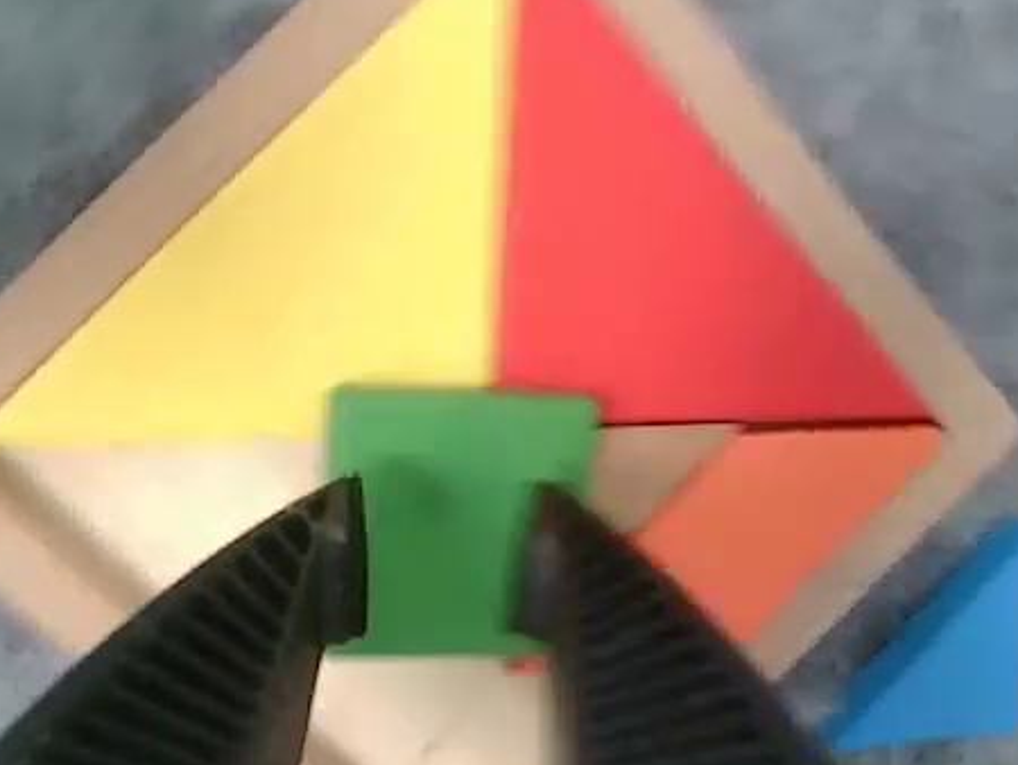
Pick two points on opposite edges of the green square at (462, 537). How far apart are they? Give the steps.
Physical size ≈ 3.6 cm
Edges: (462, 388), (462, 655)
Apparent size = 655 − 388 = 267 px
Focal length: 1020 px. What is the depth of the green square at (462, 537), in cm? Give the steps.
Depth = focal length × physical size ÷ apparent size = 1020 × 3.6 ÷ 267 = 13.8 cm
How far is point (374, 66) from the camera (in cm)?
13.4
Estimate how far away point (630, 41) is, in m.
0.139
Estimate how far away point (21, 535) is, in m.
0.137
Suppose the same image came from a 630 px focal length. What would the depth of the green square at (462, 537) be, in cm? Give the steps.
Depth = focal length × physical size ÷ apparent size = 630 × 3.6 ÷ 267 = 8.5 cm
